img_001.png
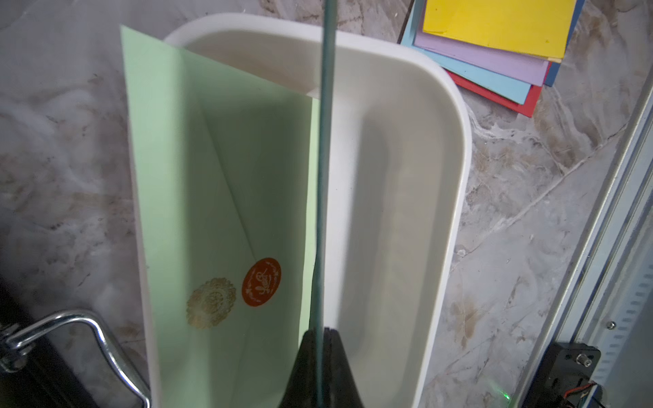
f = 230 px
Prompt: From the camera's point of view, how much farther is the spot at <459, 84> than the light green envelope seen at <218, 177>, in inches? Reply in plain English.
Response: 2.6 inches behind.

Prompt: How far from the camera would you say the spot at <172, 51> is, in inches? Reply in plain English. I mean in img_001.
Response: It's about 3.4 inches away.

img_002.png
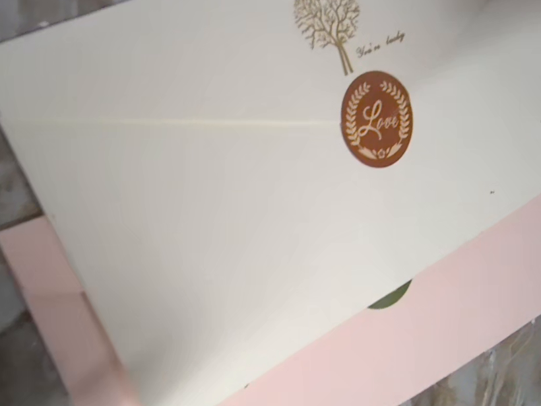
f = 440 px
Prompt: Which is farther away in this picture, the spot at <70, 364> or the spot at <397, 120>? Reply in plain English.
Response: The spot at <397, 120> is deeper.

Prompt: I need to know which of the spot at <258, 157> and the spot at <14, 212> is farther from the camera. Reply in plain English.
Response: That's the spot at <258, 157>.

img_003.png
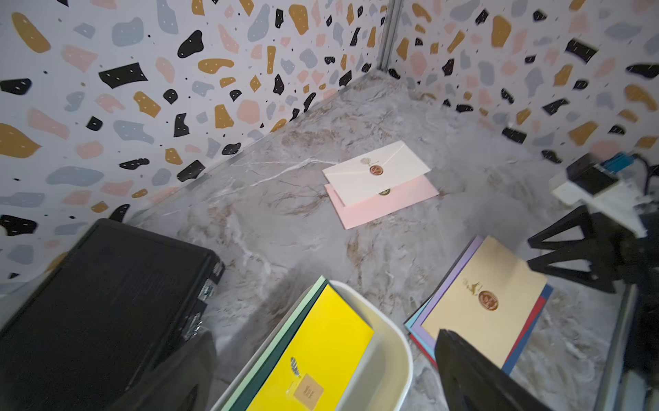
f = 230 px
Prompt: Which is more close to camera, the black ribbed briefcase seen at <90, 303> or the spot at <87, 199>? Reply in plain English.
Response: Going with the black ribbed briefcase seen at <90, 303>.

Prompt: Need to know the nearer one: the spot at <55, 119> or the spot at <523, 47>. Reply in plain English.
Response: The spot at <55, 119>.

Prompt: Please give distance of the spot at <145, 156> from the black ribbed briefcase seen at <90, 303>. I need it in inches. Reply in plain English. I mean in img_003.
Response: Best guess: 9.3 inches.

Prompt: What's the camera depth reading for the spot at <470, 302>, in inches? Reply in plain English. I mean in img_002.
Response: That's 7.4 inches.

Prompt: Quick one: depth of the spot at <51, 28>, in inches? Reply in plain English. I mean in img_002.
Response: 4.7 inches or so.

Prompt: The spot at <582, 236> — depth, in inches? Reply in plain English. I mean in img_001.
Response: 9.3 inches from the camera.

